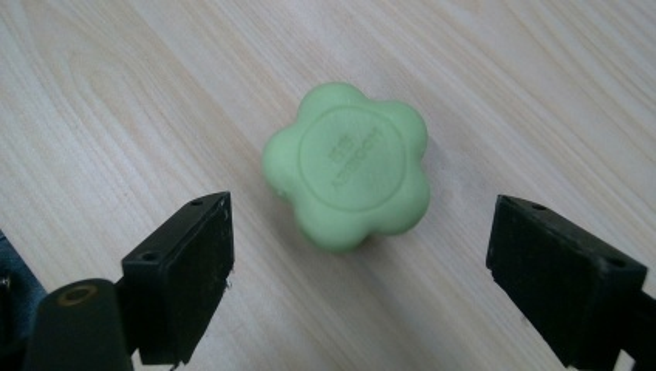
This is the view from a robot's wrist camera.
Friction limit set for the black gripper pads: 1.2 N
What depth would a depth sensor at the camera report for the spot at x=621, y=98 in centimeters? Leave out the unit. 16.7
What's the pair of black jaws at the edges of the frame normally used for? They close around objects to grip them so they can be picked up and moved.
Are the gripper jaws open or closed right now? Open
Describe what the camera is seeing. A light green, flower-shaped object with five rounded lobes and embossed lettering sits on a pale wood-grain surface, between two black gripper jaws.
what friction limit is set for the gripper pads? 1.2 N
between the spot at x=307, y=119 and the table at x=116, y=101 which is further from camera table at x=116, y=101
